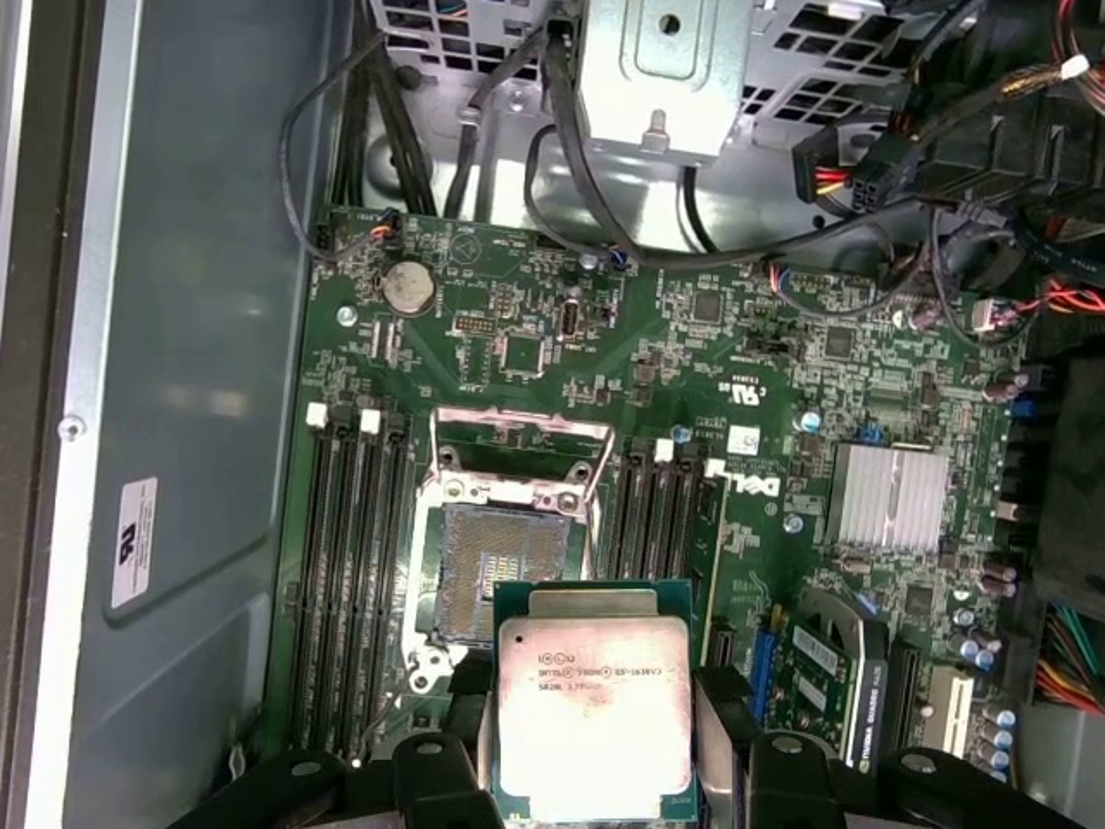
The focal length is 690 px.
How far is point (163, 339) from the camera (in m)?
0.171
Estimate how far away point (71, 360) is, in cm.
12.7
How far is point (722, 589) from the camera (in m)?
0.291
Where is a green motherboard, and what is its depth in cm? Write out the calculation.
Pixel: (696, 406)
Edges: (289, 479), (986, 551)
Size in pixels = √((986 - 289)² + (551 - 479)²) = 701 px
Real size ≈ 29.9 cm
Depth = focal length × real size / size in pixels = 690 × 29.9 / 701 = 29.4 cm
